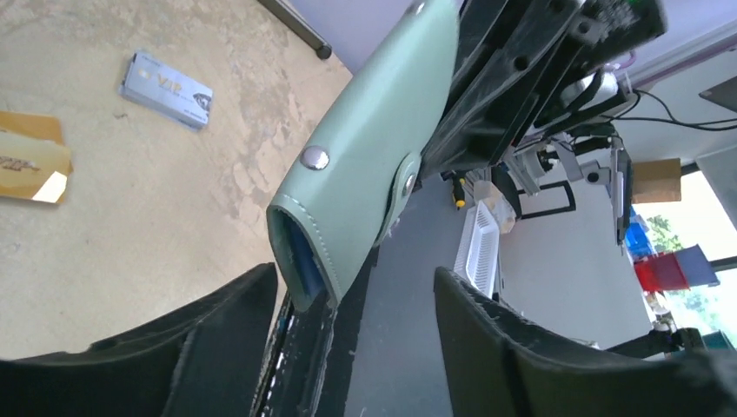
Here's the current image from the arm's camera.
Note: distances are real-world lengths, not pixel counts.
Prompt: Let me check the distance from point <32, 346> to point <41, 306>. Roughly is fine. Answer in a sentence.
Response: The vector from point <32, 346> to point <41, 306> has a length of 29 millimetres.

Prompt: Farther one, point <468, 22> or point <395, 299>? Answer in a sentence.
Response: In this photo, of point <468, 22> and point <395, 299>, the more distant one is point <395, 299>.

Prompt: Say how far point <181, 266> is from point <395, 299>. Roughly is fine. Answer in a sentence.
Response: The vector from point <181, 266> to point <395, 299> has a length of 344 millimetres.

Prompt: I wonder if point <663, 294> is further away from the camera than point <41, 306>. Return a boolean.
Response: True

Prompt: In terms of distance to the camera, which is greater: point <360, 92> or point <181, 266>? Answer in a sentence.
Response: Between point <360, 92> and point <181, 266>, the object deeper in the scene is point <181, 266>.

